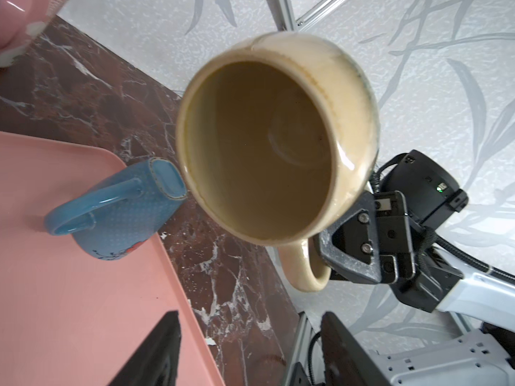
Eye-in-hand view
Q: If I tell you to grab whichever is farther right in the image, which do you take, the pink ghost mug near (9, 1) or the blue mug near (112, 219)? Answer in JSON.
A: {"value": "the blue mug"}
Q: Assuming the lens faces north, is the blue mug near (112, 219) west or east of the pink ghost mug near (9, 1)? Answer in JSON.
A: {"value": "east"}
